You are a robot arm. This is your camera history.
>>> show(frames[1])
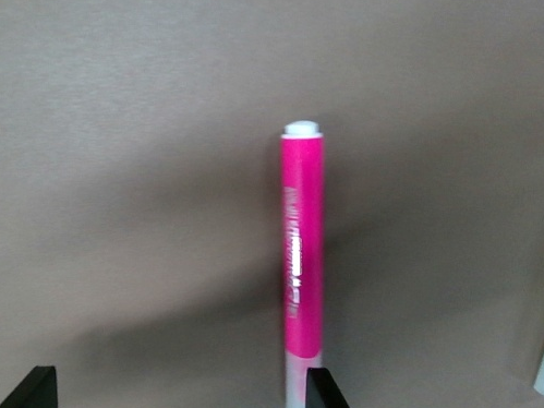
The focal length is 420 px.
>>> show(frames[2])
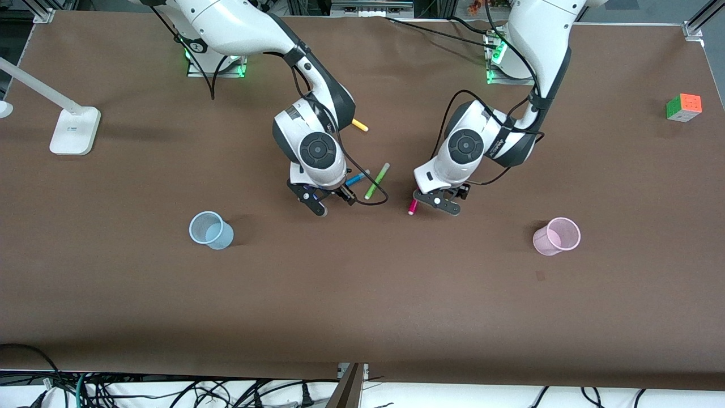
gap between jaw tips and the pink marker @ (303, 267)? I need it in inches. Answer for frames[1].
Looks like 2.5 in.
